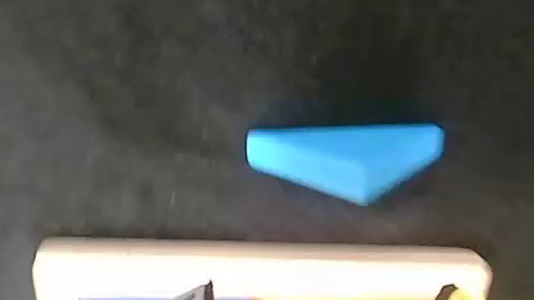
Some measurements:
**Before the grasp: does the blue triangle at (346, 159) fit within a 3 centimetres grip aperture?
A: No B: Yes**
B

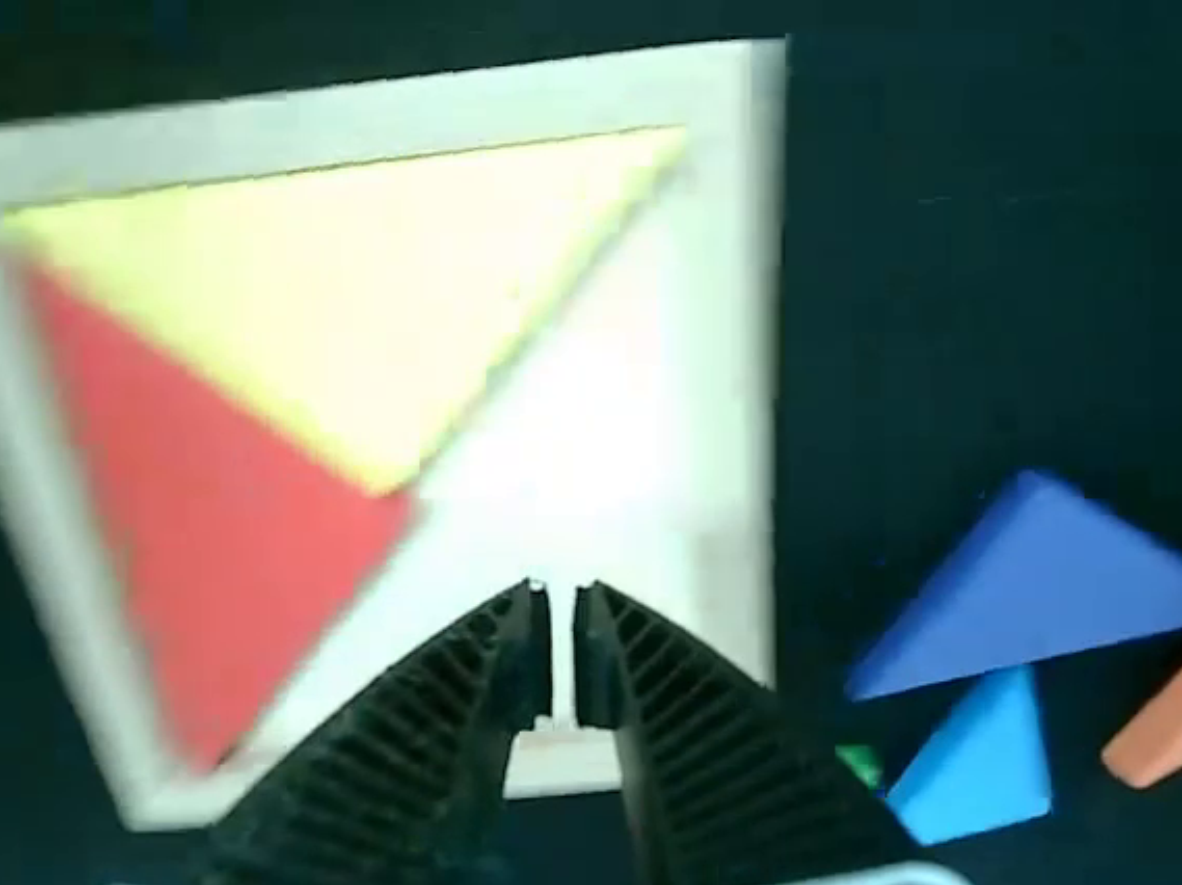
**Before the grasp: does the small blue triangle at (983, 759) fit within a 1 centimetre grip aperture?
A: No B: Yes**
A

